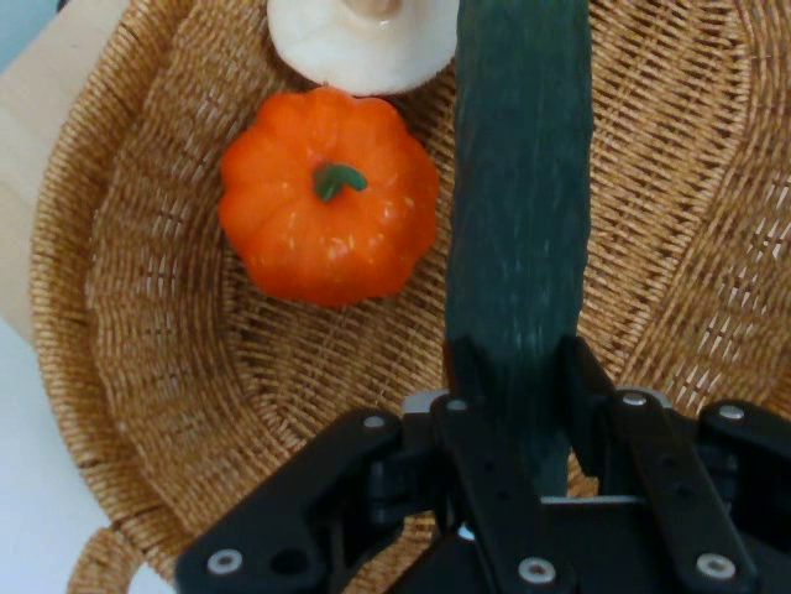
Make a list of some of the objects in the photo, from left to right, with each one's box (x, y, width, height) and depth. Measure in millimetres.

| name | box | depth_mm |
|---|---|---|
| brown wicker basket | [31, 0, 760, 593] | 295 |
| orange pumpkin | [219, 87, 220, 220] | 263 |
| white mushroom | [268, 0, 192, 95] | 288 |

